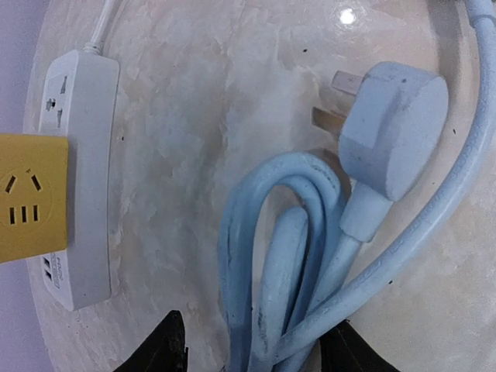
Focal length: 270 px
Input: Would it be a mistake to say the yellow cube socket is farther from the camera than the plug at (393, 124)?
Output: no
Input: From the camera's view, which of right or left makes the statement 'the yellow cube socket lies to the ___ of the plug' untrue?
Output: right
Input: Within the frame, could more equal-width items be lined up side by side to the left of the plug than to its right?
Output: yes
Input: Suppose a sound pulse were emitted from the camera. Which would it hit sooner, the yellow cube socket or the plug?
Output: the plug
